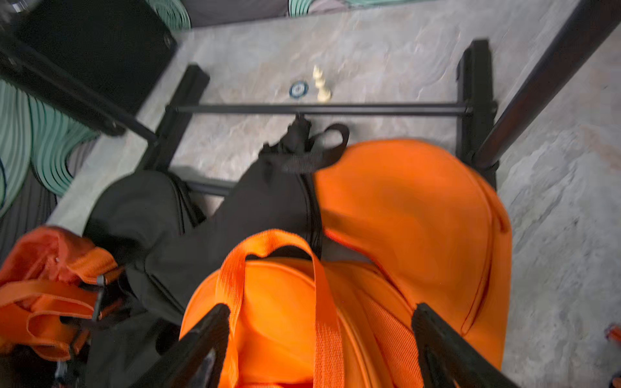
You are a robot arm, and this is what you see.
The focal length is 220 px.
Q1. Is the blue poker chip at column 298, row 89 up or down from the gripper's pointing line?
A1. up

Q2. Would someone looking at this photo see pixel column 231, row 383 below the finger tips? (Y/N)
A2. Y

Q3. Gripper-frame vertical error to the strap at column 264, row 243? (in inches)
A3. 2.2 inches down

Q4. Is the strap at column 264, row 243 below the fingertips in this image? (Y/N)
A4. N

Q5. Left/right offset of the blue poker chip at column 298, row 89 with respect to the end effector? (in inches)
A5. 1.5 inches to the left

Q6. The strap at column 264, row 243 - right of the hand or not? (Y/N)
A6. N

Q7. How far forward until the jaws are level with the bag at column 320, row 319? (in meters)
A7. 0.049 meters

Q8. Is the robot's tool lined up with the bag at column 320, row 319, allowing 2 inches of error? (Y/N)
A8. N

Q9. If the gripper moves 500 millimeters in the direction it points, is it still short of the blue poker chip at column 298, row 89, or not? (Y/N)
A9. N

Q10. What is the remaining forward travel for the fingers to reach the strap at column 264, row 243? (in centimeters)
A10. 11.3 centimeters

